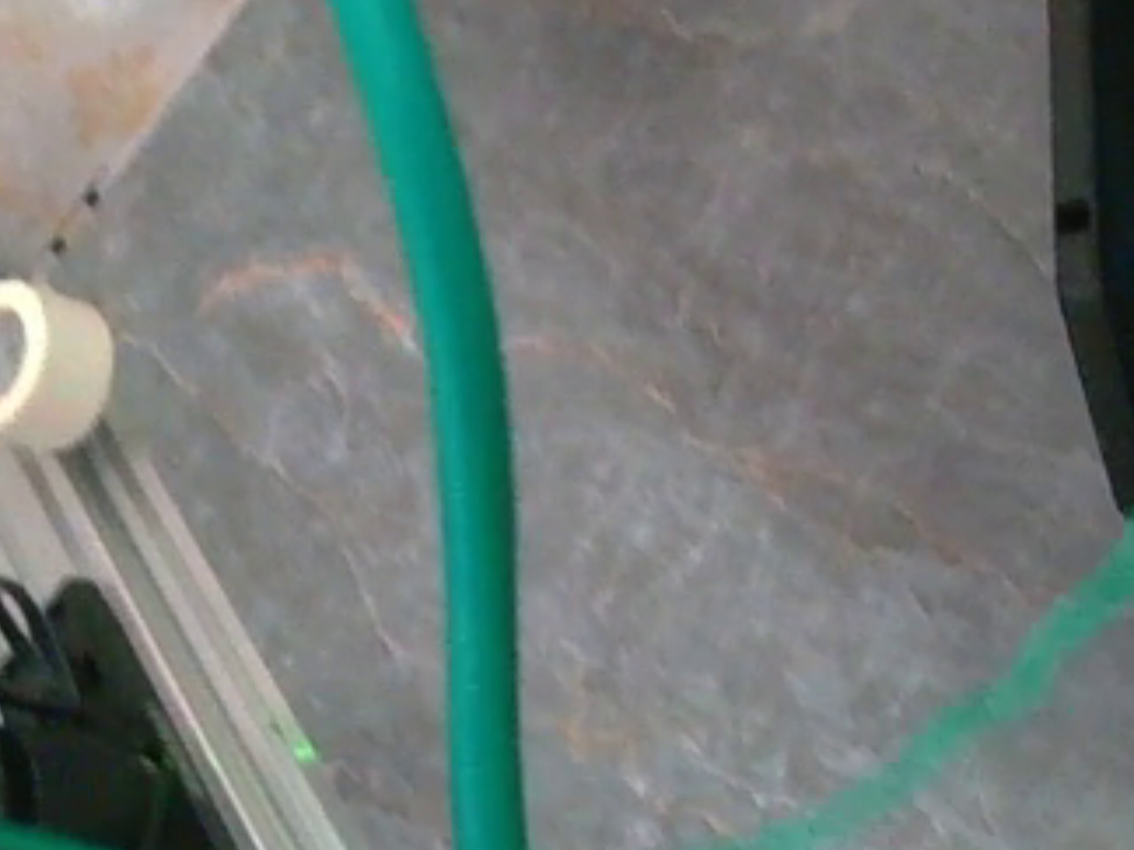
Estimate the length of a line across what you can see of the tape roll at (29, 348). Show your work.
True size ≈ 6.6 cm
Edges: (12, 440), (48, 287)
Apparent size = √((48 − 12)² + (440 − 287)²) = 157 px
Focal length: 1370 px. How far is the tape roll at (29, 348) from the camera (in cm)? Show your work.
Distance from the camera = focal length × true size / apparent size = 1370 × 6.6 / 157 = 57.6 cm
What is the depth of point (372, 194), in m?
0.521
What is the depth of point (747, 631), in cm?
40.4
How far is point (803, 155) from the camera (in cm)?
42.1
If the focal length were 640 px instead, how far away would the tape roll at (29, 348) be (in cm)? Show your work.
Distance from the camera = focal length × true size / apparent size = 640 × 6.6 / 157 = 26.9 cm
